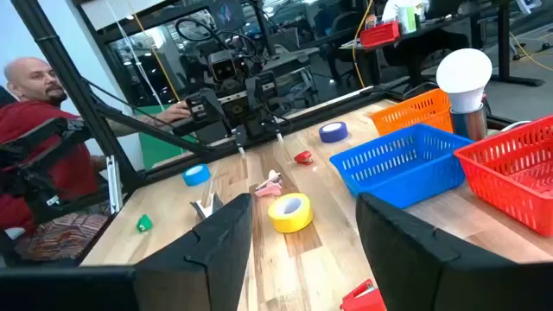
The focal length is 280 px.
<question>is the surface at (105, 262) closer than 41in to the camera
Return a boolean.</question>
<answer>True</answer>
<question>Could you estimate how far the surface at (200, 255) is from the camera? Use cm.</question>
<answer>6.1cm</answer>
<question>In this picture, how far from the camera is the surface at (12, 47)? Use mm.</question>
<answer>1798mm</answer>
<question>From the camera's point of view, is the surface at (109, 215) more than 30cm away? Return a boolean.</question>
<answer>True</answer>
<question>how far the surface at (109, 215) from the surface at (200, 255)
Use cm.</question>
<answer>72.9cm</answer>
